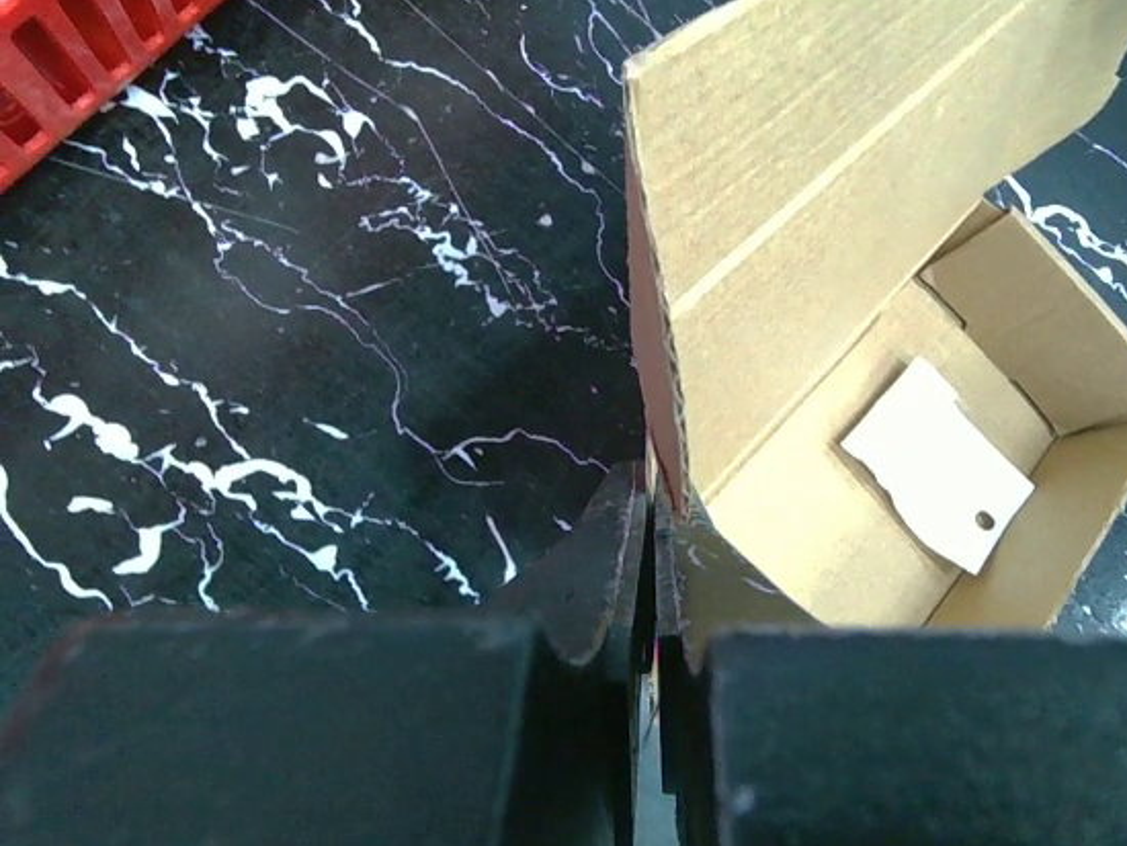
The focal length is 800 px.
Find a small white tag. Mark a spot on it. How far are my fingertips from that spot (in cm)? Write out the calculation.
Where the fingertips would meet: pixel (648, 486), depth ≈ 14.9 cm
Small white tag: pixel (957, 492), depth ≈ 29.0 cm
Forward = object depth - fingertip depth = 29.0 - 14.9 = 14.1 cm
Right of the fingertips ≈ 11.1 cm
Down from the fingertips ≈ 2.1 cm
Straight-line distance = √(forward² + right² + down²) = √(14.1² + 11.1² + 2.1²) = 18.1 cm
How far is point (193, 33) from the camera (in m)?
0.269
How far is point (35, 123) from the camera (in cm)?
23.2
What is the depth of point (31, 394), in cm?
23.4
